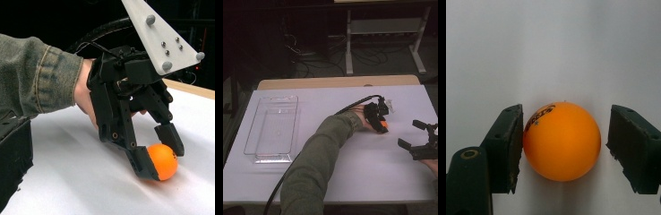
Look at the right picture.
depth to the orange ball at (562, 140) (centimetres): 7
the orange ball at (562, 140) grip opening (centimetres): 3
